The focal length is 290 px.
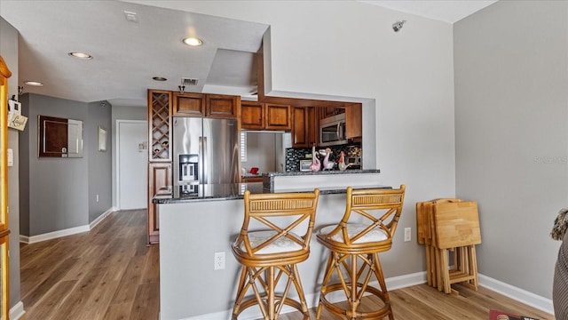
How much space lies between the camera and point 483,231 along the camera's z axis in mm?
2568

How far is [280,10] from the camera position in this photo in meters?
2.18

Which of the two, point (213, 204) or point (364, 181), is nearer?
point (213, 204)

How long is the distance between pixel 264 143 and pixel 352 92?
261 centimetres

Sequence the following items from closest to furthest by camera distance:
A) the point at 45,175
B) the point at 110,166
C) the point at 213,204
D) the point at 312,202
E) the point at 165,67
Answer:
the point at 312,202, the point at 213,204, the point at 165,67, the point at 45,175, the point at 110,166

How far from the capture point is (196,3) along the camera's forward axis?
1.96 meters

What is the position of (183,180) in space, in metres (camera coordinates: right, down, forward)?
(-1.40, 0.28, 4.07)

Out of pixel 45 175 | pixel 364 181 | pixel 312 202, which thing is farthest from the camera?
pixel 45 175

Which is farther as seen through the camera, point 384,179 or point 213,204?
point 384,179

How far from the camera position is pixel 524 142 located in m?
2.24

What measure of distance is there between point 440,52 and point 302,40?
4.64 feet

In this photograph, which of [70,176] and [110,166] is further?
[110,166]

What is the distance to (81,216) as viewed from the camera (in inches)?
182

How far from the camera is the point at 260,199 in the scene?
59.0 inches

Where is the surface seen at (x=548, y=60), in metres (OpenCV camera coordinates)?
(1.89, -0.71, 2.09)

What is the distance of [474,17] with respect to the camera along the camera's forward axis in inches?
102

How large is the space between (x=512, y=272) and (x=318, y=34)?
2.43 meters

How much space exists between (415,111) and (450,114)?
411 mm

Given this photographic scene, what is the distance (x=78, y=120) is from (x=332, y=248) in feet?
15.2

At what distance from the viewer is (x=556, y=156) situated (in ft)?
6.75

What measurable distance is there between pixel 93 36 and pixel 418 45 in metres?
2.72

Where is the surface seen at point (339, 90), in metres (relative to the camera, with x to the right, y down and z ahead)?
(0.45, -0.56, 2.36)

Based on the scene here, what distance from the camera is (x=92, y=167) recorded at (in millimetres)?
4992
